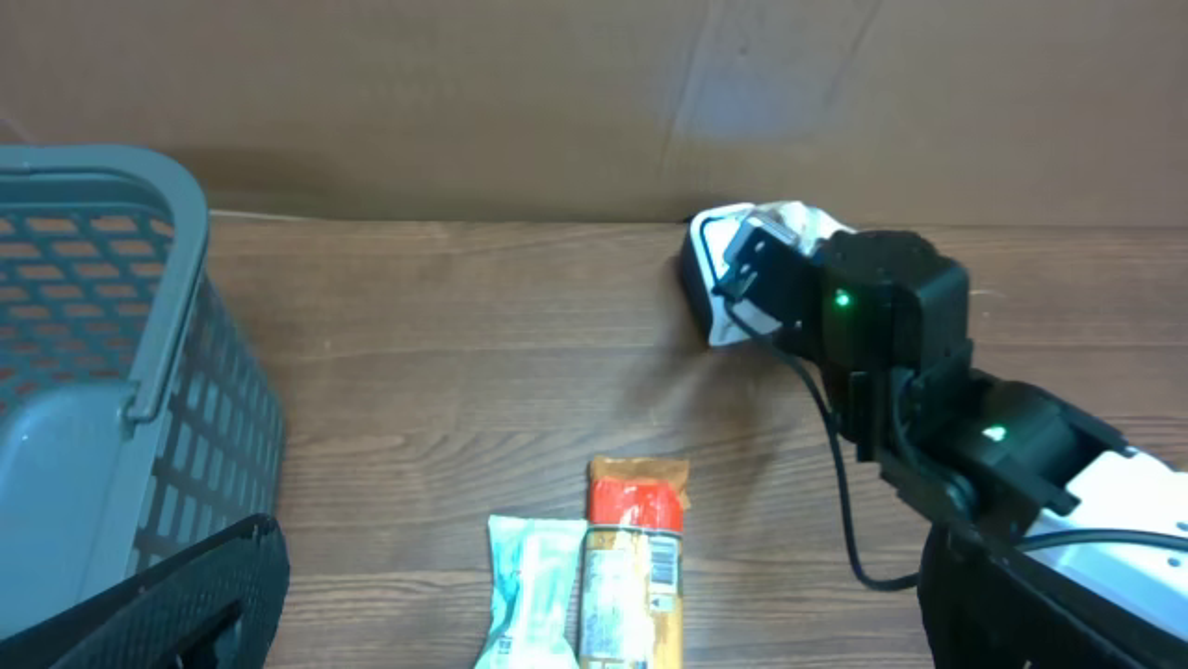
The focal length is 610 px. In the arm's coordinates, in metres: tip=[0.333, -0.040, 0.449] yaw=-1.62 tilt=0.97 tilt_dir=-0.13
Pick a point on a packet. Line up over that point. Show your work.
Packet: at (633, 588)
Going straight down, the gripper lands at: (531, 649)
Gap right in the image ≈ 0.081 m
Gap up in the image ≈ 0.045 m
Image right, in the arm's axes = (cos(yaw), sin(yaw)) = (cos(-1.62), sin(-1.62)) = (-0.049, -0.999)
Image up, in the arm's axes = (-sin(yaw), cos(yaw)) = (0.999, -0.049)
Move = gap right · image right + gap up · image up = 0.081 · (-0.049, -0.999) + 0.045 · (0.999, -0.049) = (0.041, -0.083) m
New position = tip + move = (0.333, -0.040) + (0.041, -0.083) = (0.374, -0.123) m
Distance to move = √(0.041² + (-0.083)²) = 0.093 m
Lined up to begin with (within 0.02 m)? 0.093 ≥ 0.02, so no
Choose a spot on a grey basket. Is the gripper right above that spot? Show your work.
Grey basket: at (142, 426)
Going straight down, the gripper lands at: (531, 649)
Gap right in the image ≈ -0.205 m
Gap up in the image ≈ 0.089 m
Image right, in the arm's axes = (cos(yaw), sin(yaw)) = (cos(-1.62), sin(-1.62)) = (-0.049, -0.999)
Image up, in the arm's axes = (-sin(yaw), cos(yaw)) = (0.999, -0.049)
Move = gap right · image right + gap up · image up = -0.205 · (-0.049, -0.999) + 0.089 · (0.999, -0.049) = (0.099, 0.200) m
New position = tip + move = (0.333, -0.040) + (0.099, 0.200) = (0.432, 0.160) m
Distance to move = √(0.099² + 0.200²) = 0.223 m
Lined up (within 0.02 m)? 0.223 ≥ 0.02, so no
